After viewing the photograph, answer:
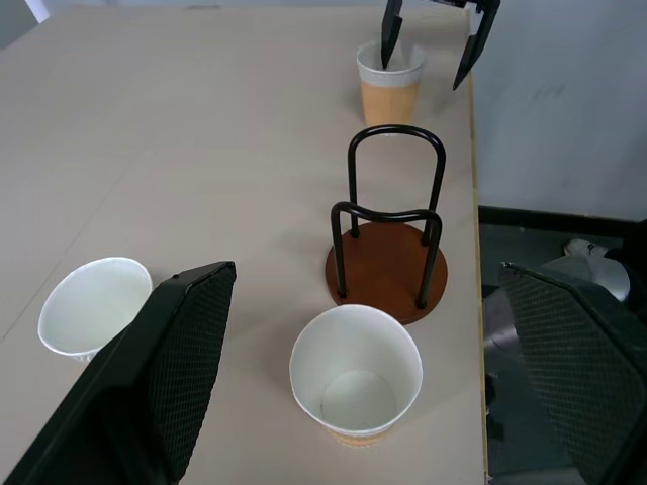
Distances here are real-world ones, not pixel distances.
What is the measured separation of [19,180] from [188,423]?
1.785 feet

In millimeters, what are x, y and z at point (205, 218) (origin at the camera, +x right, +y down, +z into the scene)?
(-121, -26, 410)

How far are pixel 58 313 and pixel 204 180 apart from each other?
220 mm

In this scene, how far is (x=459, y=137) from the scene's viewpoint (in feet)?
1.467

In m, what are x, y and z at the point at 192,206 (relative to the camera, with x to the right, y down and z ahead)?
(-0.139, -0.040, 0.423)

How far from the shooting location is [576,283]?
79 millimetres

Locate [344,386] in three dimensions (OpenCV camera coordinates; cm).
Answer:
(1.5, 10.2, 28.6)

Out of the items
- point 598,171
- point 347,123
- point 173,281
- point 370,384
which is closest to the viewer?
point 173,281

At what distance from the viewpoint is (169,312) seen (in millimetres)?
69

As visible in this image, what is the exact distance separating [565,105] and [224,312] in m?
0.911

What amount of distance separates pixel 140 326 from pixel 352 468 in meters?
0.248

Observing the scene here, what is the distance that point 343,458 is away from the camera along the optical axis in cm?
27.1

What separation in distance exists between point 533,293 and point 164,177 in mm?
441

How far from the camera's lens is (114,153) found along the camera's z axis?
49.3cm

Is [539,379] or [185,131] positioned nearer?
[539,379]

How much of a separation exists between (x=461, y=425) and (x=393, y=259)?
0.141 m

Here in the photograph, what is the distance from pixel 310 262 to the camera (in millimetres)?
366

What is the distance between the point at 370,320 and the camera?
0.244 meters

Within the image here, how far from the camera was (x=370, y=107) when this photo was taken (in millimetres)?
450

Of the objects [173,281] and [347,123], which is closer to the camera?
[173,281]

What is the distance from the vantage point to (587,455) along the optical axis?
0.070 m

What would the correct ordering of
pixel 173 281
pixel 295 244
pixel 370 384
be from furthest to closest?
pixel 295 244, pixel 370 384, pixel 173 281

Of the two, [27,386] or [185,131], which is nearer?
[27,386]
